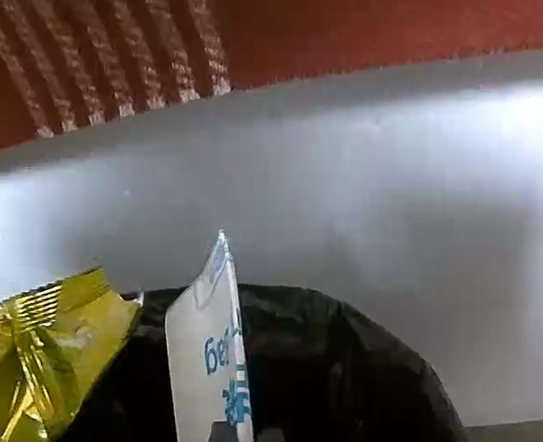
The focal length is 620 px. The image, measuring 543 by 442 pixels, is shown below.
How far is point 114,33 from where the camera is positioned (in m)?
0.21

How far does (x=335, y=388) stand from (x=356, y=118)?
0.13 meters

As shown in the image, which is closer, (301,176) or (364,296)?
(301,176)

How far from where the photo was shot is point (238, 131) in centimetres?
31.5

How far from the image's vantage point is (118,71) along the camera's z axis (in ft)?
0.74

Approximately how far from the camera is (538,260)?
0.37 meters

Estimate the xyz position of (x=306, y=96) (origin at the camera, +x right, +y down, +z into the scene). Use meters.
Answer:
(0.017, -0.059, 0.295)

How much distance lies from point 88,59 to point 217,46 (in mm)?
49

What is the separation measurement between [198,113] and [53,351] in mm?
150

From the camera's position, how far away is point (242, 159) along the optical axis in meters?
0.33

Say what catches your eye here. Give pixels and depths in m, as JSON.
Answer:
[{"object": "black bag", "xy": [338, 358], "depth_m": 0.279}]

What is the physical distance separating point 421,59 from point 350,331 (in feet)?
0.41

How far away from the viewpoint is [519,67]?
0.27 metres

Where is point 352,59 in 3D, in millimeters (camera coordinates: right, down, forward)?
(28, -56, 213)

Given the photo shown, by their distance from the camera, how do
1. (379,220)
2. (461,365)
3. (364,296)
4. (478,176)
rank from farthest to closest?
(461,365), (364,296), (379,220), (478,176)

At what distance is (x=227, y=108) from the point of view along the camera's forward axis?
11.96 inches

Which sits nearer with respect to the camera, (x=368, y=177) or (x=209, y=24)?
(x=209, y=24)

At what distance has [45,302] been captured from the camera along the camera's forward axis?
20.3 cm
